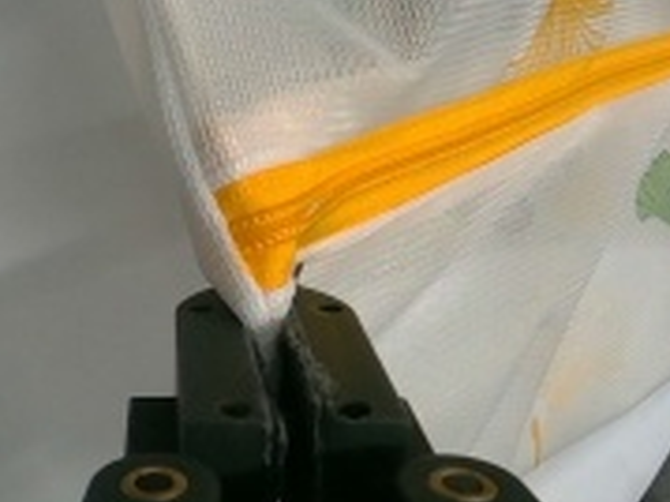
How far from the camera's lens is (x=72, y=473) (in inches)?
5.16

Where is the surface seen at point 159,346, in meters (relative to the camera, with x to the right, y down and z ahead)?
(-0.034, 0.018, 0.152)

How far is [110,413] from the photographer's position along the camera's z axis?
13.9 centimetres

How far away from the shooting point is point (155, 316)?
15.4 cm

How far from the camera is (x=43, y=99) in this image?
6.09 inches

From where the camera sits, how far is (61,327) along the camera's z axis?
140 mm

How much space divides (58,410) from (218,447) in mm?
68

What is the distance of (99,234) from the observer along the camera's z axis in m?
0.152

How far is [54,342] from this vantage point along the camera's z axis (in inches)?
5.42

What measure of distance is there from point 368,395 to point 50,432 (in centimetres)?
7.1

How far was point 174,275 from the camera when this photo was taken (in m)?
0.161

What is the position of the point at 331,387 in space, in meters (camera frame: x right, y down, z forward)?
(-0.001, 0.014, 0.085)
